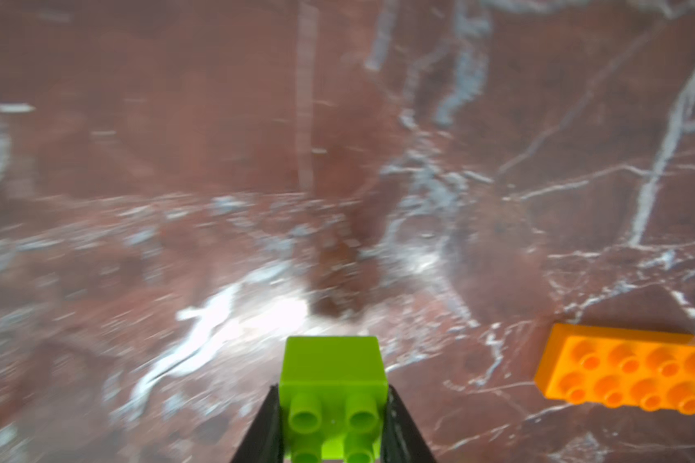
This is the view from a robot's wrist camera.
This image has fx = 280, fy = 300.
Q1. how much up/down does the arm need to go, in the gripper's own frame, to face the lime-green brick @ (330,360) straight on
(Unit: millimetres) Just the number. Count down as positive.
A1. -16

